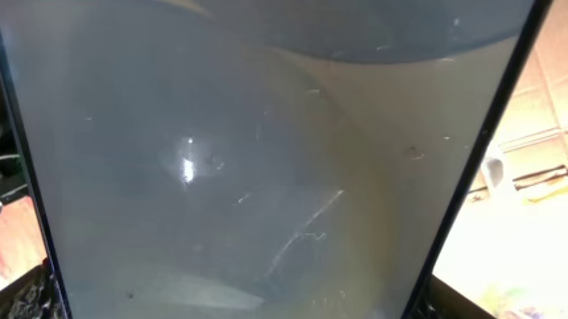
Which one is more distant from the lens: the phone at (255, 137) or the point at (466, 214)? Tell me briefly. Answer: The point at (466, 214) lies farther out.
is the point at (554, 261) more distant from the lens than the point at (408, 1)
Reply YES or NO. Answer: YES.
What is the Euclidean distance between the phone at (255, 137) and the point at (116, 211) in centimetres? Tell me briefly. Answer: About 2.8 cm apart.
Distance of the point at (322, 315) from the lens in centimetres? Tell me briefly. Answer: Maybe 8.8 cm.
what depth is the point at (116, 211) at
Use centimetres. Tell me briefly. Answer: It's roughly 7.2 cm from the lens.
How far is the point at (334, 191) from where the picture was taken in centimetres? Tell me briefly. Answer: I'd estimate 7.3 cm.
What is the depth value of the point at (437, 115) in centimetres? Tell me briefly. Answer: 6.7 cm from the camera.
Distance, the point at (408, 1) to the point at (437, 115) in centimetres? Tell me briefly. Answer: The distance is about 1.8 cm.
